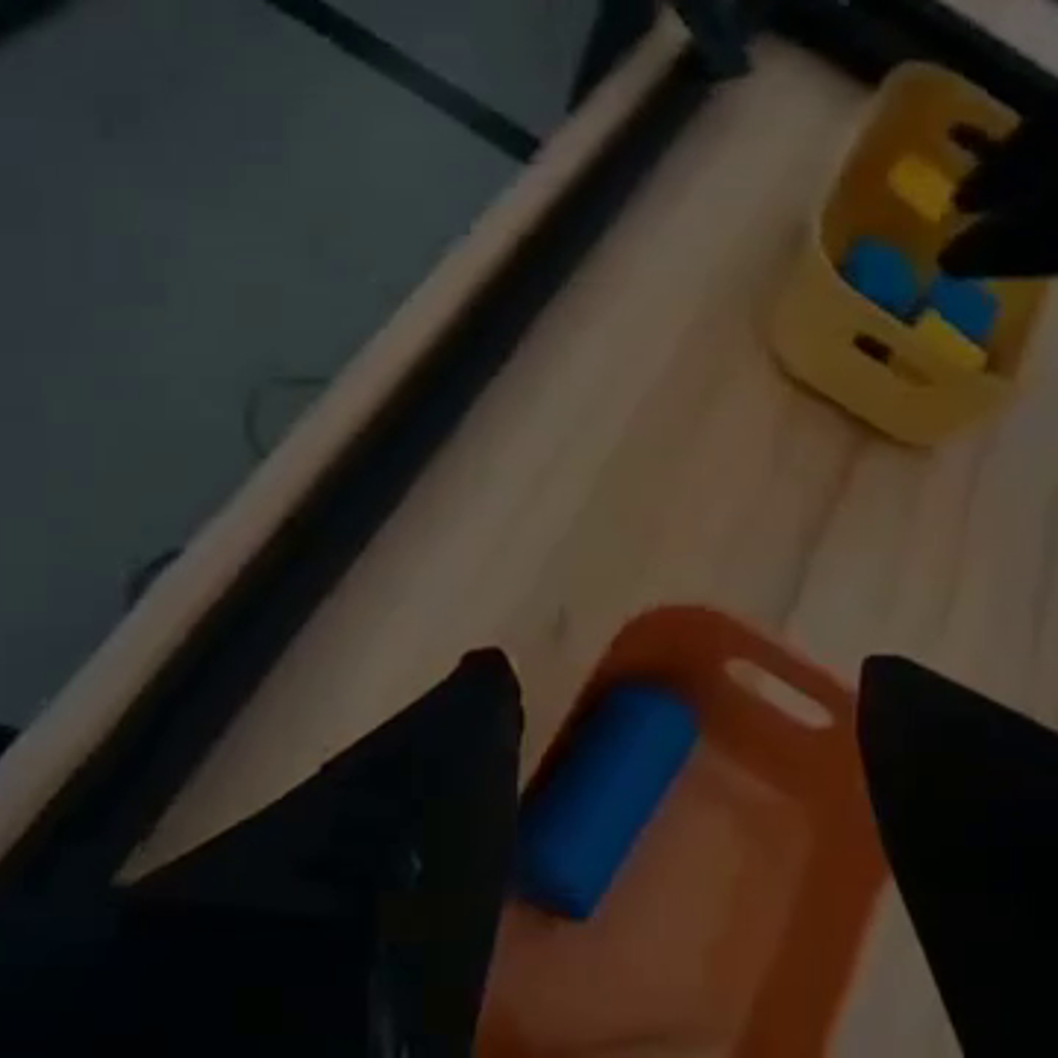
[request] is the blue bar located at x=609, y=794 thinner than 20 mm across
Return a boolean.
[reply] false
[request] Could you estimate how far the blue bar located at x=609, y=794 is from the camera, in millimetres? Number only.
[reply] 253
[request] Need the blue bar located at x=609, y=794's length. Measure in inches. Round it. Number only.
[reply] 3
